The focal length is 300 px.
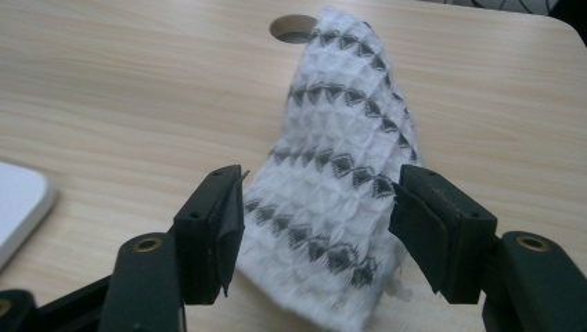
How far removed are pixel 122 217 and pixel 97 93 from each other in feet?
0.368

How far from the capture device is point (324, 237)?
0.119m

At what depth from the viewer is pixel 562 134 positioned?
19.9cm

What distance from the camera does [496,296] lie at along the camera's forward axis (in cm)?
6.4

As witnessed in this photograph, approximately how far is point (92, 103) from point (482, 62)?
30.3cm

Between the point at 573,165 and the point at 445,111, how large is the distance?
3.18 inches

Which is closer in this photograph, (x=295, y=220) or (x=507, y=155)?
(x=295, y=220)

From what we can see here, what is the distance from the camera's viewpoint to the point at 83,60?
243 mm

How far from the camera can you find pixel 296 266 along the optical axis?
0.119 metres

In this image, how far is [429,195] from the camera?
0.079 meters

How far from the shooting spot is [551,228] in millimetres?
160

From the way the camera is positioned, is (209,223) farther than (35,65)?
No

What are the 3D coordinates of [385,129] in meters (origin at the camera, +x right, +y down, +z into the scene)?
(0.043, -0.017, 0.139)

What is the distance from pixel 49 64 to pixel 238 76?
0.155 meters

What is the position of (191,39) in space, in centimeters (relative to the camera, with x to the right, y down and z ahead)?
(-8.8, -11.0, 26.1)

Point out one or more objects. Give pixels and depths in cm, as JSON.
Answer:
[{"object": "checked waffle cloth", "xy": [332, 172], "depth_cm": 13.1}]

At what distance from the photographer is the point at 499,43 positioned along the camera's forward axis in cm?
26.1

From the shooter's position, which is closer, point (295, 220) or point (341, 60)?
point (295, 220)
